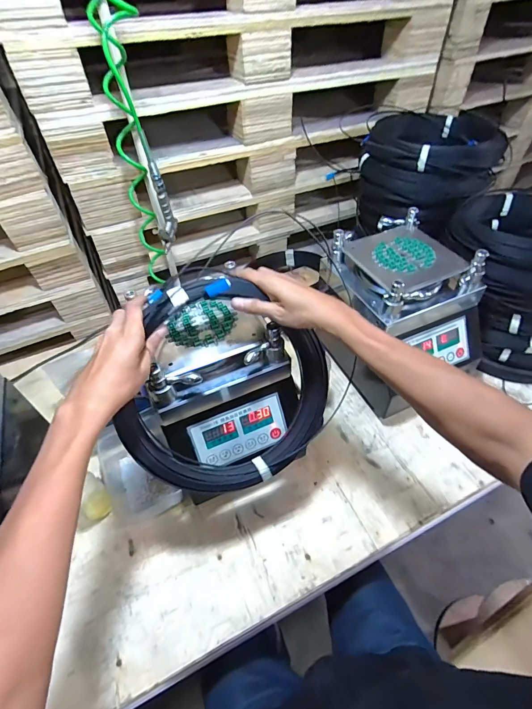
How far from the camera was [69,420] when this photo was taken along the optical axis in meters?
0.351

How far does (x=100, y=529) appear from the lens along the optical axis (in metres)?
0.608

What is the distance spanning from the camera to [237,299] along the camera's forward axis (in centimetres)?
46.8

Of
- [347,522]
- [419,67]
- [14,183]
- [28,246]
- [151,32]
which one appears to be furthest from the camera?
[419,67]

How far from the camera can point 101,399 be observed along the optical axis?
1.195 ft

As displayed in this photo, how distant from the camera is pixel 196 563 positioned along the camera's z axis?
1.868 ft

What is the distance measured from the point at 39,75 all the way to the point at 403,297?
0.777 metres

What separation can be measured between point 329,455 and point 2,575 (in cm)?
52.8

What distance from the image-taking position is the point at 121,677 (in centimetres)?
48.0

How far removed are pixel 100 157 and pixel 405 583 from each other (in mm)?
1540

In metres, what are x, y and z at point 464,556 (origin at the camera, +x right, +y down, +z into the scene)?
(0.702, 0.713, 1.227)

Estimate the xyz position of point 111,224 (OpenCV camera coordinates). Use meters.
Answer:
(-0.386, -0.323, 0.865)

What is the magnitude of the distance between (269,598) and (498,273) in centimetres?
70.1

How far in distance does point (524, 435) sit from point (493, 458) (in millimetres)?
38

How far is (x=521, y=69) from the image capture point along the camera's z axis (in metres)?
1.161

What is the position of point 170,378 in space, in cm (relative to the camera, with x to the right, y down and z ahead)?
(-13.0, 3.3, 47.0)

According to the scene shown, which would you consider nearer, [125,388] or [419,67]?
[125,388]

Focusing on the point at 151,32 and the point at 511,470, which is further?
the point at 151,32

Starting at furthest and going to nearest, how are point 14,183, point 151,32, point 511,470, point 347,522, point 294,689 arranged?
1. point 14,183
2. point 151,32
3. point 347,522
4. point 294,689
5. point 511,470

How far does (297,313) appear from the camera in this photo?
449 mm

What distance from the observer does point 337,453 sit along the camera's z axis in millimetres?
687

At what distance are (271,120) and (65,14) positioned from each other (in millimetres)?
447
